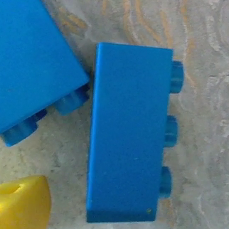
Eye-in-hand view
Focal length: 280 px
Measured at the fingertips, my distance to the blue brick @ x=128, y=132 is 3 centimeters.
